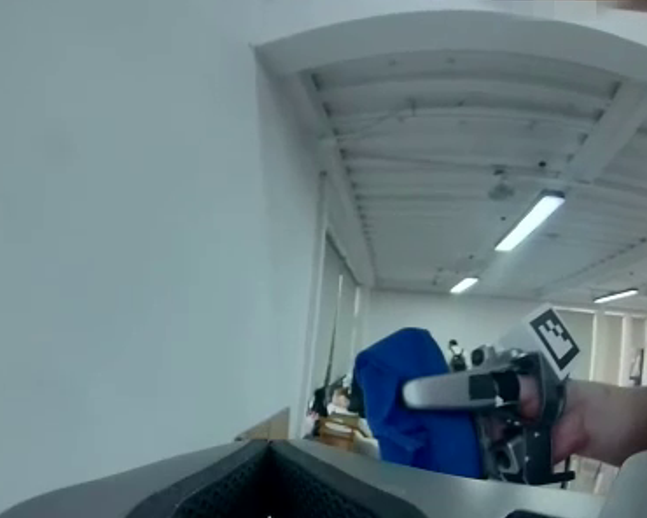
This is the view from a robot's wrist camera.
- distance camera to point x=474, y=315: 572.3 centimetres.
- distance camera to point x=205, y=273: 76.5 centimetres.
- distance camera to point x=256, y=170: 109.7 centimetres.
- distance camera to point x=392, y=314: 589.7 centimetres.
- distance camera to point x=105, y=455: 35.2 centimetres.
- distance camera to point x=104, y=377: 39.5 centimetres.
